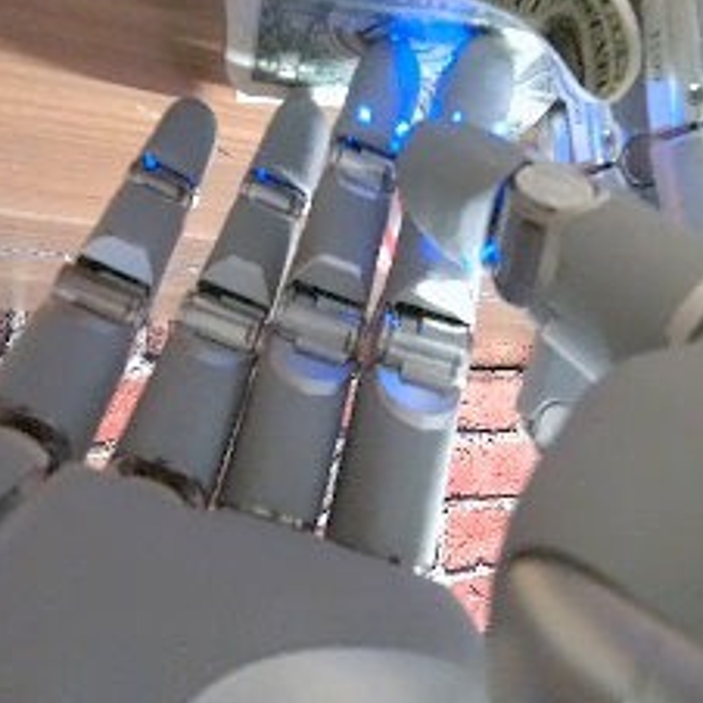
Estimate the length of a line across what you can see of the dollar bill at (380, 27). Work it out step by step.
Physical size ~ 7.0 cm
Edge pixels: (227, 6), (639, 65)
Size in pixels = sqrt((639 - 227)**2 + (65 - 6)**2) = 416 px
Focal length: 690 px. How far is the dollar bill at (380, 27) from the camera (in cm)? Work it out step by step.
Depth = focal length * physical size / size in pixels = 690 * 7.0 / 416 = 11.6 cm
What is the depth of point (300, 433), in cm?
9.5
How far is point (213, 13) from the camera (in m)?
0.130
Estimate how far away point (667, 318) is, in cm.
7.4
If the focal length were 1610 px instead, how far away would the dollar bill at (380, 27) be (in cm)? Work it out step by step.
Depth = focal length * physical size / size in pixels = 1610 * 7.0 / 416 = 27.1 cm
